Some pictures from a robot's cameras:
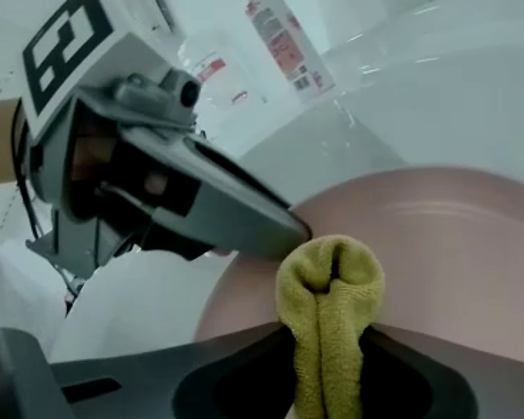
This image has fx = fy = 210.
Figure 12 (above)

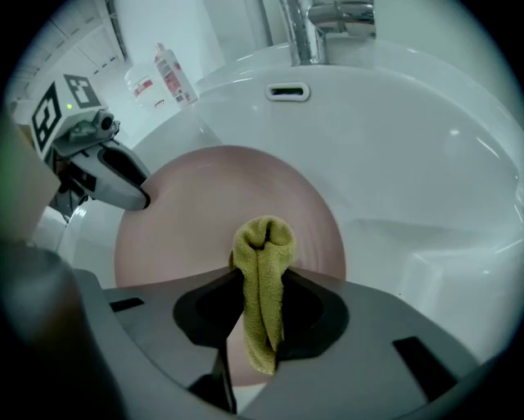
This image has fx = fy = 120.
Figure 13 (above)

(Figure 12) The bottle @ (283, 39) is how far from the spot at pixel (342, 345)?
380 millimetres
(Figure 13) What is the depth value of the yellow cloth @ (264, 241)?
Looks like 93 millimetres.
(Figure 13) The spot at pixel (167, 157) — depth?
256 millimetres from the camera.
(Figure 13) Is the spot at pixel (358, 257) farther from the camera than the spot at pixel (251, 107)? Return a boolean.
false
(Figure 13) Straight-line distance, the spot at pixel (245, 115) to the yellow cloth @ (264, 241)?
I'd say 172 millimetres.
